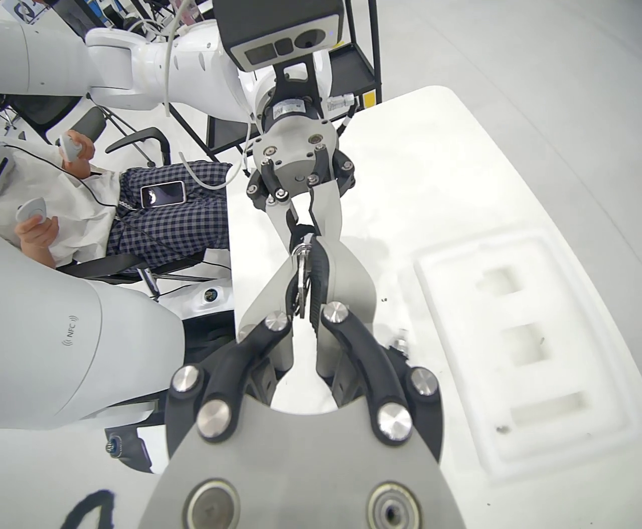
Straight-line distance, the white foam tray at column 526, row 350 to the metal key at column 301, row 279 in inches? 14.9 in
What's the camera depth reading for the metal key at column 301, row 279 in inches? 4.4 in
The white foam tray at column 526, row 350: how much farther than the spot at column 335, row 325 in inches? 8.9 in
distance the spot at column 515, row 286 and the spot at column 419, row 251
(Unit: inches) 6.0 in
